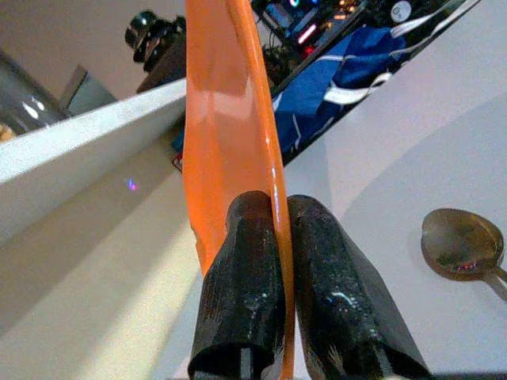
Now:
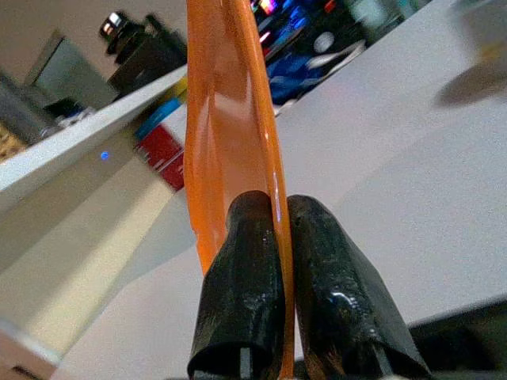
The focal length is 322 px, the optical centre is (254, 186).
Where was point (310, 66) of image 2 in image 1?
[395, 35]
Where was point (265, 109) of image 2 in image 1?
moved
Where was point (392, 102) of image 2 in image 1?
out of view
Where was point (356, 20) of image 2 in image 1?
out of view
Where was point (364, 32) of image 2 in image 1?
out of view
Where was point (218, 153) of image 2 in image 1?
moved
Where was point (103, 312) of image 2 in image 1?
out of view
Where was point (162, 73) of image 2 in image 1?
hidden
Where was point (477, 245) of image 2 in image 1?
out of view
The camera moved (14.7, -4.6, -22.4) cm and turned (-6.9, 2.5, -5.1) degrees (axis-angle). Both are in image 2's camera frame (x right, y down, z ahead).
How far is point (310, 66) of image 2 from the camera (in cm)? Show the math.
Match in image 1: (395, 35)
Lens distortion: small
With the camera's turn undone = (395, 35) rotated by (6.9, -2.5, 5.1) degrees = (402, 2)
Shift in x = 402 - 310 = 92 px
Pixels from centre = 402 - 254 = 148 px
Depth = (focal length * move right - pixels from centre * move ahead) / shift = (322 * 14.7 - 148 * (-22.4)) / 92 = (4733.4 - (-3315.2)) / 92 = 8048.6 / 92 = 87.5 cm
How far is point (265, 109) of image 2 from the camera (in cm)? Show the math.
Match in image 1: it moved, so can't triangulate
Depth ≈ 7.7 cm
